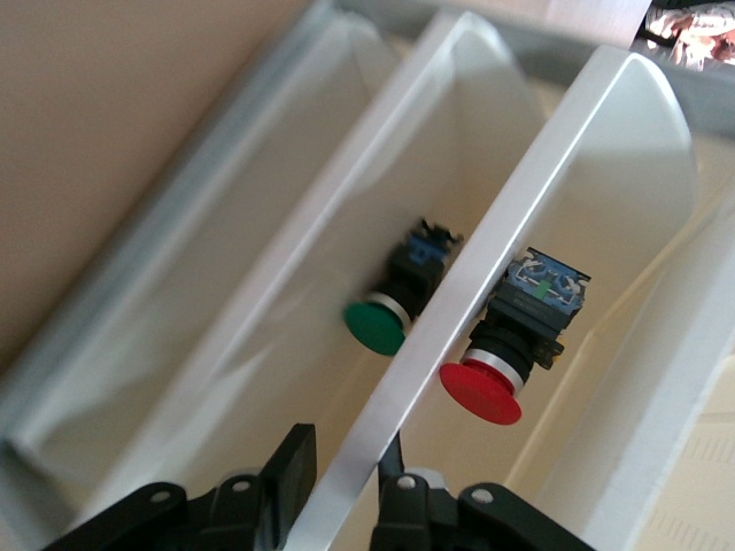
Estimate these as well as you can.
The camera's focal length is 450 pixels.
I'd like the distance from the camera to the button at (484, 389). In inches, please. Leave out the unit.

6.4

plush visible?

no

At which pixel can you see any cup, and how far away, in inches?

not in this picture

Give me the depth of the drawer at (517, 207). In inches, please. Leave out the unit.

6.1

